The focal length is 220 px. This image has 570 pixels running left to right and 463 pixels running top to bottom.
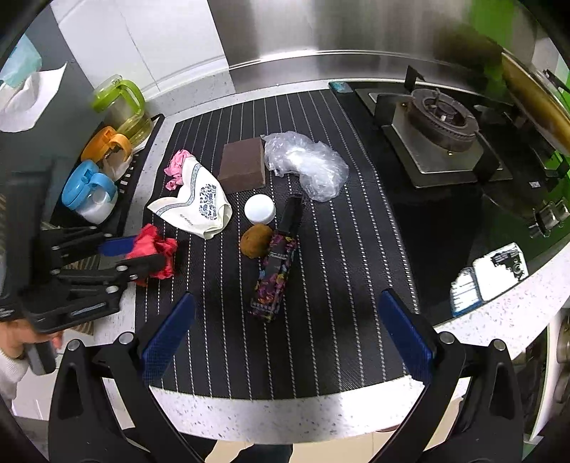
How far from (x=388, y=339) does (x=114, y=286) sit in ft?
0.75

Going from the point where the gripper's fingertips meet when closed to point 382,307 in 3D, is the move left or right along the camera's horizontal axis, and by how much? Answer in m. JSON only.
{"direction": "right", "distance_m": 0.050}

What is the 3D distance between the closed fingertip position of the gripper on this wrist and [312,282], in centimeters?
7.2

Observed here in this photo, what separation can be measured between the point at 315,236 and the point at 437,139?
0.725 ft

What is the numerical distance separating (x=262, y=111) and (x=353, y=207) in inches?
9.01

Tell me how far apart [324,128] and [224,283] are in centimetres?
24.2

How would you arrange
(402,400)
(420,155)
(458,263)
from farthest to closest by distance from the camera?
1. (420,155)
2. (458,263)
3. (402,400)

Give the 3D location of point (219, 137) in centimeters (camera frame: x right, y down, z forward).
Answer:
(-10.2, -14.5, 30.8)

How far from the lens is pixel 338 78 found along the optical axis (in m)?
0.35

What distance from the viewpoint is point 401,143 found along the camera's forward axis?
0.791ft

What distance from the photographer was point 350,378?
153mm

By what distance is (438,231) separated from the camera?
192 millimetres

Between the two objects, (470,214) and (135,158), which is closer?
(470,214)

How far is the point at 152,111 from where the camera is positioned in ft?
1.18

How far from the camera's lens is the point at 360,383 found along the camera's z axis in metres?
0.15

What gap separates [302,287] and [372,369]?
102mm

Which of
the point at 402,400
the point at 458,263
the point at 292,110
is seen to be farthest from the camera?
the point at 292,110

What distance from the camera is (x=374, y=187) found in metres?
0.23

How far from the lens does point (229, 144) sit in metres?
0.26

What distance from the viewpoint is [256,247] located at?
20.8cm

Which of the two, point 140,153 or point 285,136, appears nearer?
point 285,136

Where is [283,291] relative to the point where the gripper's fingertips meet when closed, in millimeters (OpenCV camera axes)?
(-3, 15, 53)

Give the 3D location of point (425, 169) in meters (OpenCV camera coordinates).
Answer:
(0.170, -0.075, 0.220)

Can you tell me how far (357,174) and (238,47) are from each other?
0.32 metres

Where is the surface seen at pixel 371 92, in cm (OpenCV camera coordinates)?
(14.9, -23.8, 30.1)

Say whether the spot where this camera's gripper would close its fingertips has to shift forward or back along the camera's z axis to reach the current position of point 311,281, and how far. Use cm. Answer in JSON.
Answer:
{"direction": "forward", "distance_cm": 6.8}
